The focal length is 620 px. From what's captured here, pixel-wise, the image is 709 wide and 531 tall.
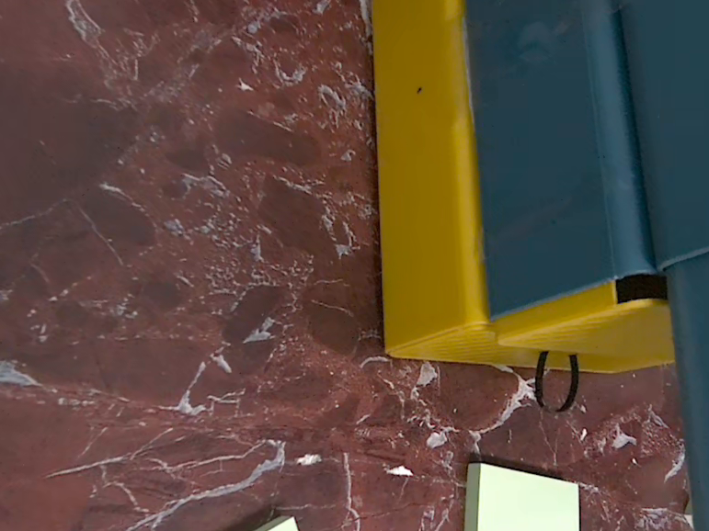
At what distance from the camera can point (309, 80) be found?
330 millimetres

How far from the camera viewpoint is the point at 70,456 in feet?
0.749

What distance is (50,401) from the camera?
230 mm

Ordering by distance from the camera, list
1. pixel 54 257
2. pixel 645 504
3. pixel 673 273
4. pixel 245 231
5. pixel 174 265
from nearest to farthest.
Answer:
pixel 673 273 → pixel 54 257 → pixel 174 265 → pixel 245 231 → pixel 645 504

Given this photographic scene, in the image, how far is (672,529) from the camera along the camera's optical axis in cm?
39.5

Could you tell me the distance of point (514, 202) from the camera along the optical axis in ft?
0.778

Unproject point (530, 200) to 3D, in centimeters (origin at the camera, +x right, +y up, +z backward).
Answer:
(6.7, 2.2, -22.9)

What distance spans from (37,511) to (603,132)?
0.228 m

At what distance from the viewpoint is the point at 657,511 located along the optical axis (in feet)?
1.287

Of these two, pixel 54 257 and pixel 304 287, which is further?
pixel 304 287

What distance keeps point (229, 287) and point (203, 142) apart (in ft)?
0.207

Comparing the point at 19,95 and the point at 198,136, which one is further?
the point at 198,136

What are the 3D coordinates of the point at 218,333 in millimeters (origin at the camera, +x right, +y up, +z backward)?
(-57, -28, -269)

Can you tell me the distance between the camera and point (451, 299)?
0.260 m

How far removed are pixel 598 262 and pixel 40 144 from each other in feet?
0.696

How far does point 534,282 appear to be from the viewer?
0.221m

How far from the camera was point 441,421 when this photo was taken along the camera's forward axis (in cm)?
31.8

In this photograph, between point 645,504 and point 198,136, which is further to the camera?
point 645,504

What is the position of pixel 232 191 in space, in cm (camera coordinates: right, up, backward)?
(-5.4, 3.0, -29.0)

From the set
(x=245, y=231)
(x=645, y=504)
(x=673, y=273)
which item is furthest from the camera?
(x=645, y=504)

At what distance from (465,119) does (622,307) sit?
0.365 feet

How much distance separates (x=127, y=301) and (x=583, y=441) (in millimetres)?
276

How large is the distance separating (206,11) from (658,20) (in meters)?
0.205
